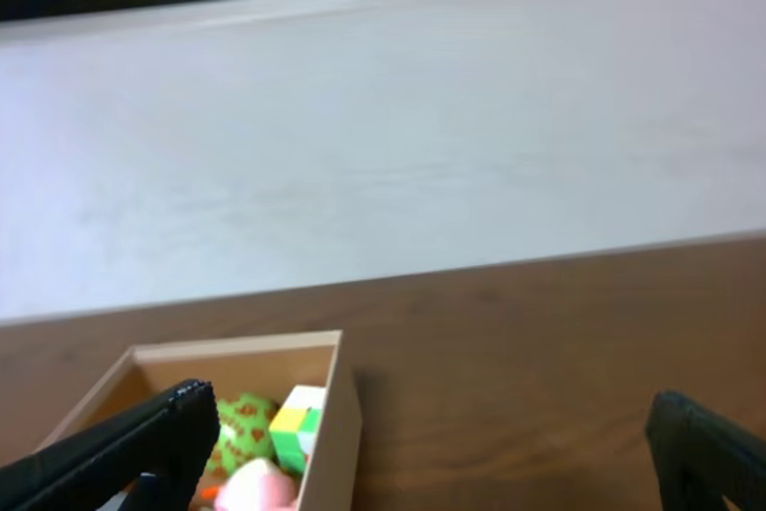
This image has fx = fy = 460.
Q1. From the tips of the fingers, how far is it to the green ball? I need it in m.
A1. around 0.31 m

